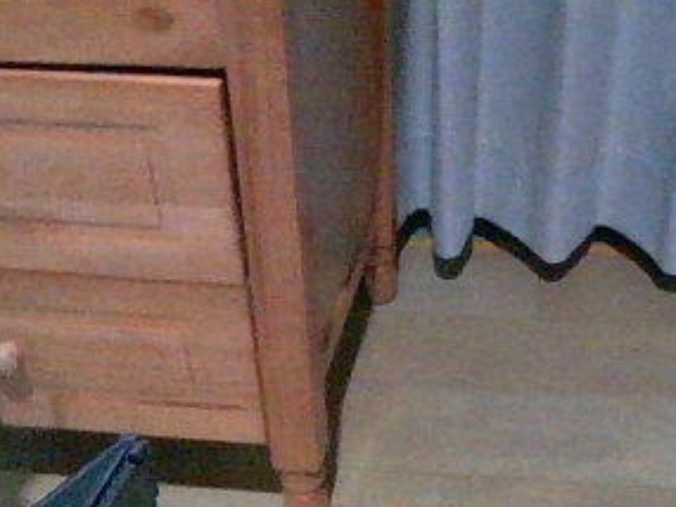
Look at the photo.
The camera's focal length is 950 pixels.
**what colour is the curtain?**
light blue with a dark bottom edge

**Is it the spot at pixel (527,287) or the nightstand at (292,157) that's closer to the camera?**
Looks like the nightstand at (292,157).

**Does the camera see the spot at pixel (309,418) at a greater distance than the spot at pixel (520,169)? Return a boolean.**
false

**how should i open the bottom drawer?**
grip the round knob on its front and pull it straight out gently.

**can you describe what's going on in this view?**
a wooden piece of furniture with drawers stands on short turned legs on a pale wood-look floor. a long curtain hangs behind it on the right, its wavy hem close to the floor. a bit of dark blue, fabric-like material pokes in at the bottom left.

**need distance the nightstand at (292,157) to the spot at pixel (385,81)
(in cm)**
Roughly 39.3 cm in a straight line.

